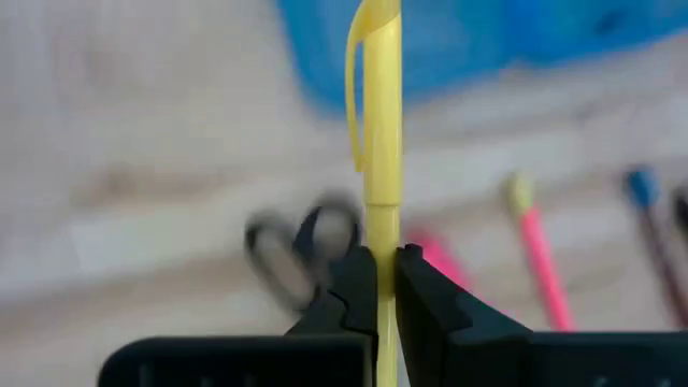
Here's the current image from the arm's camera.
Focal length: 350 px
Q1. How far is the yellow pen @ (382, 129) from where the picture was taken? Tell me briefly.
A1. Approximately 94 mm.

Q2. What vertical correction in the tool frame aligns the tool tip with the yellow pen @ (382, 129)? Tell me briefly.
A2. Go 40 mm up.

